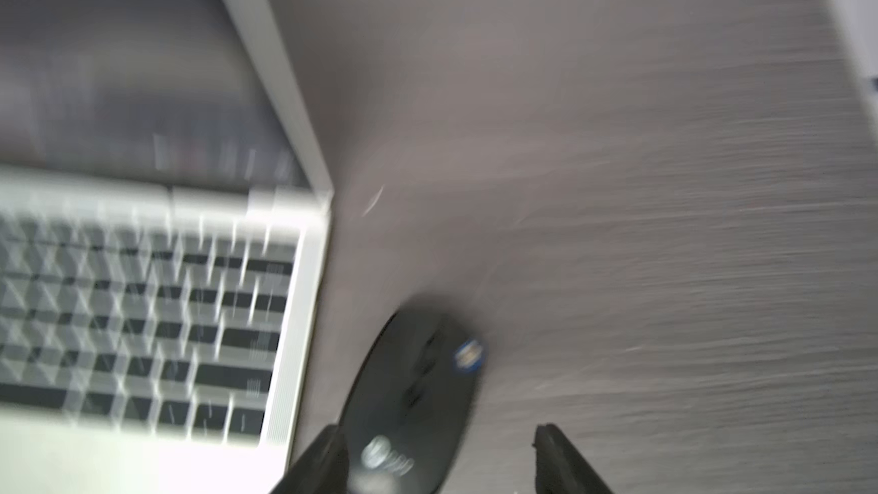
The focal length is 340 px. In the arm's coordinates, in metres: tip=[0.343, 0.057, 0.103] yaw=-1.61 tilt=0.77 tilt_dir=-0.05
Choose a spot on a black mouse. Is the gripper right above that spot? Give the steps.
Black mouse: at (406, 413)
Where the gripper would land: (447, 406)
Error right in the image ~ -0.020 m
Error up in the image ~ -0.003 m
Image right, in the arm's axes = (cos(yaw), sin(yaw)) = (cos(-1.61), sin(-1.61)) = (-0.039, -0.999)
Image up, in the arm's axes = (-sin(yaw), cos(yaw)) = (0.999, -0.039)
Move = error right * image right + error up * image up = -0.020 * (-0.039, -0.999) + (-0.003) * (0.999, -0.039) = (-0.002, 0.020) m
Target = tip + move = (0.343, 0.057) + (-0.002, 0.020) = (0.341, 0.077) m
Distance to move = sqrt((-0.002)**2 + 0.020**2) = 0.02010 m
Lined up (within 0.02 m)? 0.02010 >= 0.02, so no
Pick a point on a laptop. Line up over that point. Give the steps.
Laptop: at (157, 183)
Where the gripper would land: (447, 406)
Error right in the image ~ -0.174 m
Error up in the image ~ 0.113 m
Image right, in the arm's axes = (cos(yaw), sin(yaw)) = (cos(-1.61), sin(-1.61)) = (-0.039, -0.999)
Image up, in the arm's axes = (-sin(yaw), cos(yaw)) = (0.999, -0.039)
Move = error right * image right + error up * image up = -0.174 * (-0.039, -0.999) + 0.113 * (0.999, -0.039) = (0.120, 0.169) m
Target = tip + move = (0.343, 0.057) + (0.120, 0.169) = (0.463, 0.226) m
Distance to move = sqrt(0.120**2 + 0.169**2) = 0.207 m
Lined up already (within 0.02 m)? 0.207 >= 0.02, so no
